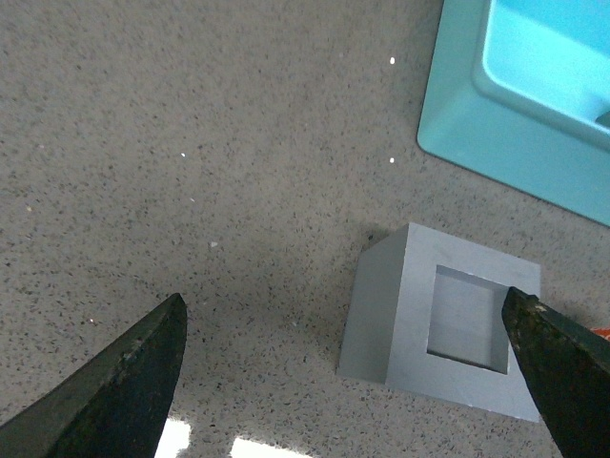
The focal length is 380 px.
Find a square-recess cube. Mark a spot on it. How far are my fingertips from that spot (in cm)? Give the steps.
Where the fingertips would meet: pixel (343, 303), depth ~ 10.2 cm
Square-recess cube: pixel (426, 333), depth ~ 19.6 cm
Forward = object depth - fingertip depth = 19.6 - 10.2 = 9.4 cm
Right of the fingertips ~ 5.3 cm
Down from the fingertips ~ 3.3 cm
Straight-line distance = sqrt(forward**2 + right**2 + down**2) = sqrt(9.4**2 + 5.3**2 + 3.3**2) = 11.3 cm
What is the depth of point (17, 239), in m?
0.235
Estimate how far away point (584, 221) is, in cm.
35.3
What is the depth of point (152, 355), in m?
0.080
